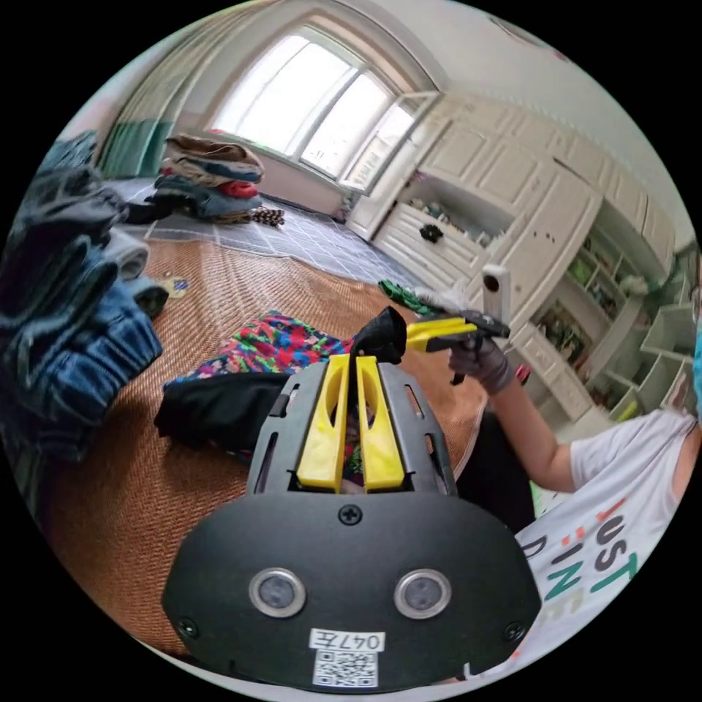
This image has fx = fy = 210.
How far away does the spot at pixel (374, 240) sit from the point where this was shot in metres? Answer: 2.68
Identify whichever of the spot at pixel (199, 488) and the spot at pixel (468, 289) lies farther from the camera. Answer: spot at pixel (468, 289)
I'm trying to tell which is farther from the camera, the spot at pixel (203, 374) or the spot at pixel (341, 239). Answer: spot at pixel (341, 239)
